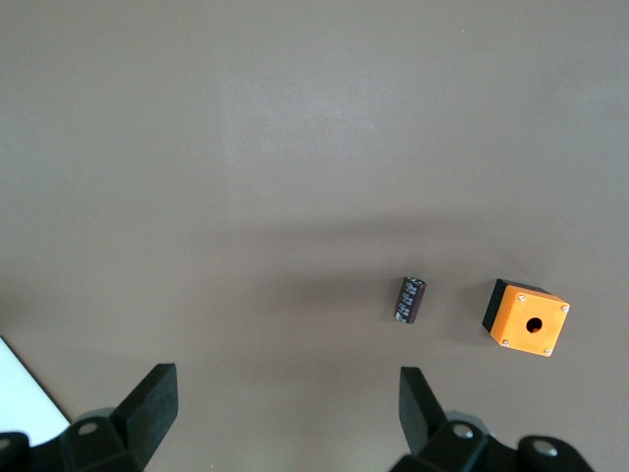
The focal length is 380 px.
How far should you strafe to line up with the orange box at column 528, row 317? -> Right: 0.289m.
From the tips of the fingers, how far forward along the approach axis is the orange box? -> 0.318m.
